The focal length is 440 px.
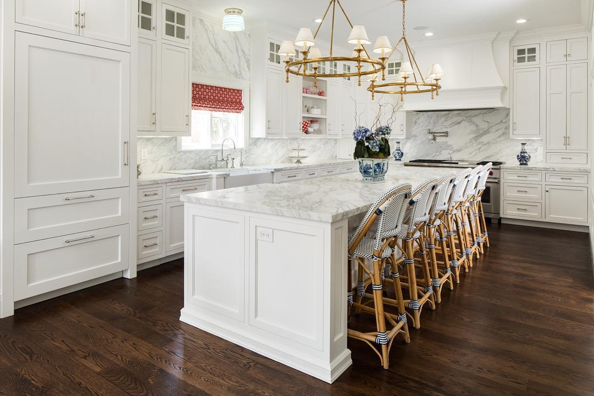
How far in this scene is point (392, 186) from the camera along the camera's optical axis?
3.46 metres

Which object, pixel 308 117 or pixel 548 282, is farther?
pixel 308 117

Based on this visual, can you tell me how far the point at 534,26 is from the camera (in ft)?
19.5

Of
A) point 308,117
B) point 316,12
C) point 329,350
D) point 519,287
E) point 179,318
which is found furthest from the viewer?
point 308,117

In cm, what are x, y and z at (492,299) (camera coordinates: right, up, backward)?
(150, -78, -336)

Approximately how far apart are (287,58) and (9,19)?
6.29ft

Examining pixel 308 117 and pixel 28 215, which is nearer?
pixel 28 215

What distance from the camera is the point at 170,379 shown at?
2221 millimetres

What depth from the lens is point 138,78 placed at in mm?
4168

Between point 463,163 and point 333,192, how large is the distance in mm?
4196

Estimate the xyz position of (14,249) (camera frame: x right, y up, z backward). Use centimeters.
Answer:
(-194, -36, -301)

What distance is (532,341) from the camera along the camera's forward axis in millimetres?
2656

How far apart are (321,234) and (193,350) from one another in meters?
1.06

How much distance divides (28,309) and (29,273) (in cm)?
26

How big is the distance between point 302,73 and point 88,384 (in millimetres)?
2513

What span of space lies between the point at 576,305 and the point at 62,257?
3864 millimetres

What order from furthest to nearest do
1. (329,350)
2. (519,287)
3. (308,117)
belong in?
(308,117)
(519,287)
(329,350)

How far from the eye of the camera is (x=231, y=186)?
4828 millimetres

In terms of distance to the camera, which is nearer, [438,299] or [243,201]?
[243,201]

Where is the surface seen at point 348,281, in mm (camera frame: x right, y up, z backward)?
(363, -585, -3061)

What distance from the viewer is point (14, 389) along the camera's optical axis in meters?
2.12

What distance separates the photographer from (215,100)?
17.6ft

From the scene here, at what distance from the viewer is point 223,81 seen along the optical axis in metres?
5.47
